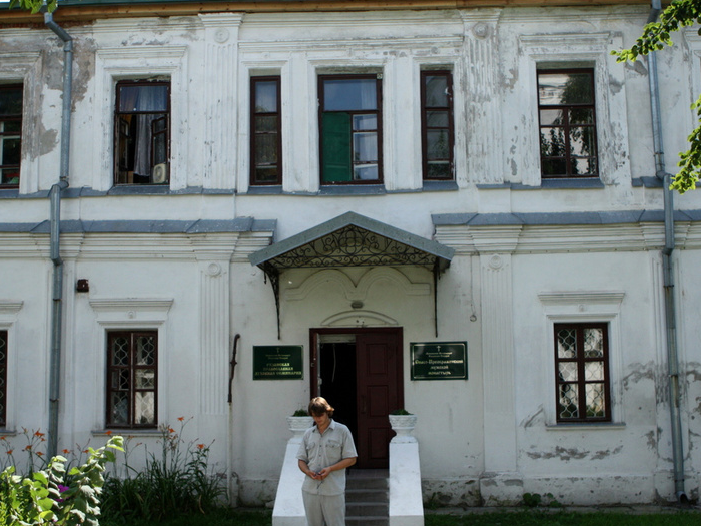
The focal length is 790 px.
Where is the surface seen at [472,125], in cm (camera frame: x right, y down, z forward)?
(170, -192, 1116)

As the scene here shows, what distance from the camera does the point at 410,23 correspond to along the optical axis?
11.3 metres

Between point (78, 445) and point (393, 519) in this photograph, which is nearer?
point (393, 519)

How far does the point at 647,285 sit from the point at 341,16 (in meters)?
5.67

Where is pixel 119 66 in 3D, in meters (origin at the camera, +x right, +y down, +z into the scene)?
(-3.33, -2.83, 11.26)

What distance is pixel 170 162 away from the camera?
36.8ft

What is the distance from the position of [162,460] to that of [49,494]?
164 inches

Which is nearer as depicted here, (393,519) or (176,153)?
(393,519)

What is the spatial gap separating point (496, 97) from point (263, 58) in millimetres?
3342

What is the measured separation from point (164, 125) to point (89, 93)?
115 centimetres

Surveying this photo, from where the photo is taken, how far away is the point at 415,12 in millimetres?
11319

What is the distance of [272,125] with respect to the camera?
11.4 metres

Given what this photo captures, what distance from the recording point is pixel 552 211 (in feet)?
36.3

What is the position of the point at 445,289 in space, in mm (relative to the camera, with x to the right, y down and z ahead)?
(1299, 357, 10963)

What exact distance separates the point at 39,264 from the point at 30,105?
2.31 metres

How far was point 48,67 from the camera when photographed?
1131 cm

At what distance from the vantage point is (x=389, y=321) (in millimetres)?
10968

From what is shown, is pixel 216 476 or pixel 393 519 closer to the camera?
pixel 393 519

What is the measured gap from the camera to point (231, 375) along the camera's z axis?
10.8 meters

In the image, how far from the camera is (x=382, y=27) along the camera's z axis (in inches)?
447

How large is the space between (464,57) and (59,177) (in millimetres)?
5984
